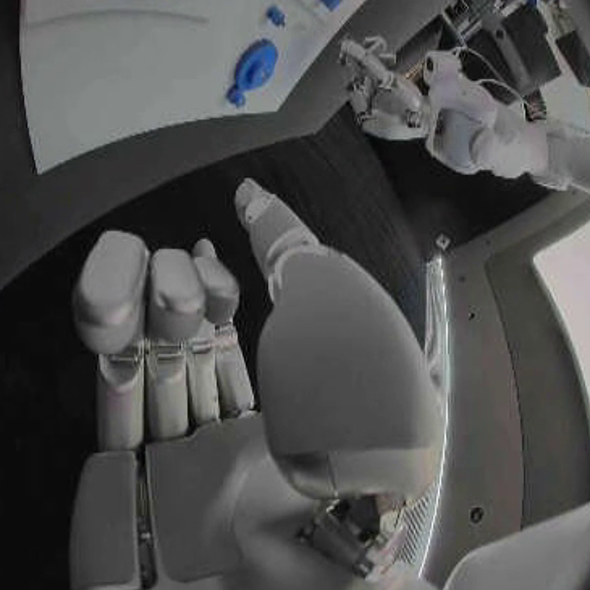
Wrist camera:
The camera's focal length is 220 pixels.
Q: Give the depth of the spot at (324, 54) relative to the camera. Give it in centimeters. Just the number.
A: 29.9
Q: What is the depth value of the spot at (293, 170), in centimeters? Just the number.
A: 113.5
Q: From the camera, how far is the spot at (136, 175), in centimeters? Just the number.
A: 21.6
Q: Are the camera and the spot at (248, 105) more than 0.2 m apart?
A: Yep.
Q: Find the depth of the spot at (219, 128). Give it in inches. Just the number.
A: 11.3
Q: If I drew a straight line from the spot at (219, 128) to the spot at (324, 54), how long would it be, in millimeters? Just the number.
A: 223
